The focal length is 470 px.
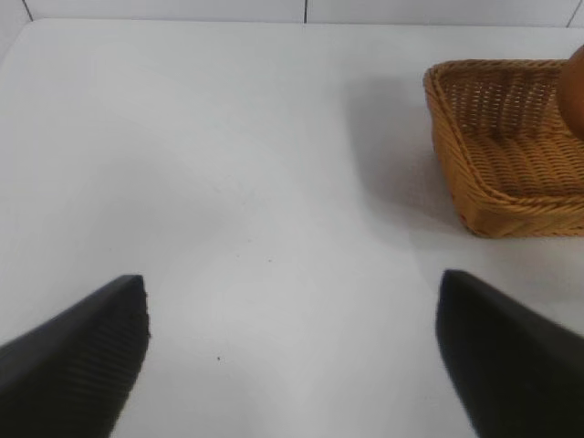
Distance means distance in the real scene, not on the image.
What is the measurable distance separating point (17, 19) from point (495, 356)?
28.71 inches

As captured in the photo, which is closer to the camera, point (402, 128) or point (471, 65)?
point (471, 65)

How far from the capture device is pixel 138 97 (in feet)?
1.831

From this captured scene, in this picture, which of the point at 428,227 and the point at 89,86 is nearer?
the point at 428,227

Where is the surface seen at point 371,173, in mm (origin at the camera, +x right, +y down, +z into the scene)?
(78, -35, 499)

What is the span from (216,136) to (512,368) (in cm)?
46.7

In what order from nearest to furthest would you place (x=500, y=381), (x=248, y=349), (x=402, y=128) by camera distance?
(x=500, y=381) → (x=248, y=349) → (x=402, y=128)

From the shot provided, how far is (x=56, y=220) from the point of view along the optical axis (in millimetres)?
445

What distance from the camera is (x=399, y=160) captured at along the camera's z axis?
513 mm

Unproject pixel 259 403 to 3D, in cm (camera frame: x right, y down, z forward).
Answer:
(-2.8, 14.6, 35.1)

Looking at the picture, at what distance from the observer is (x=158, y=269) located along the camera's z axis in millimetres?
417

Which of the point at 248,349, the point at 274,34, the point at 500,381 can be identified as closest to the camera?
the point at 500,381

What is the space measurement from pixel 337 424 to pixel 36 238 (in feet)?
1.010

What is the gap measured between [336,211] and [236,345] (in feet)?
0.535

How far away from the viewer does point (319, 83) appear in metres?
0.589

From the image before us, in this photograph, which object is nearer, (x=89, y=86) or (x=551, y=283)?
(x=551, y=283)

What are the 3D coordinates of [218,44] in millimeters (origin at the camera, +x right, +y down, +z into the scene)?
(-106, -217, 631)

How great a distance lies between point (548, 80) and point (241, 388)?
42.6 cm

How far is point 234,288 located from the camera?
40.8 cm

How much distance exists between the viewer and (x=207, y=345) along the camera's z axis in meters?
0.376

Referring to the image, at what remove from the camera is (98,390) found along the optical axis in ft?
0.317

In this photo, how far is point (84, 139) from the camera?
1.678 ft

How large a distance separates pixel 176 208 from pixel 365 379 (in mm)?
235
